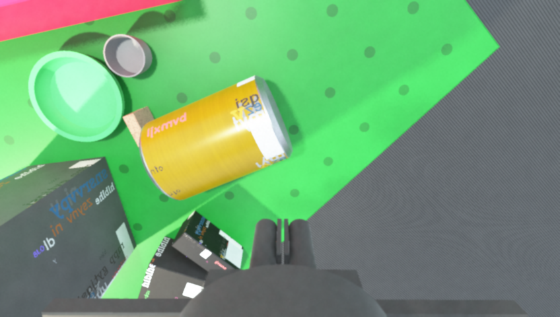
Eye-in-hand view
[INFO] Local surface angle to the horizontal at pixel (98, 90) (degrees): 0°
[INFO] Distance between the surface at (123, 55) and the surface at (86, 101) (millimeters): 58 mm
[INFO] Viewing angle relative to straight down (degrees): 21°
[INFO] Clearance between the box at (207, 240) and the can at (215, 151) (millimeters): 38 mm
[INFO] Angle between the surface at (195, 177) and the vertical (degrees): 69°
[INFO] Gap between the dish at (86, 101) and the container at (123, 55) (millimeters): 5 mm
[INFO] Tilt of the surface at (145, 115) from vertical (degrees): 0°
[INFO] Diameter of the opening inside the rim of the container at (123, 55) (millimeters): 32 mm
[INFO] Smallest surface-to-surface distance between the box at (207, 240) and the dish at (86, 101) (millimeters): 112 mm
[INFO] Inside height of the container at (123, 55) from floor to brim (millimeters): 16 mm
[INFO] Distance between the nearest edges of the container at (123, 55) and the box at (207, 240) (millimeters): 147 mm
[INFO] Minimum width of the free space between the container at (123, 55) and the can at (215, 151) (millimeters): 40 mm
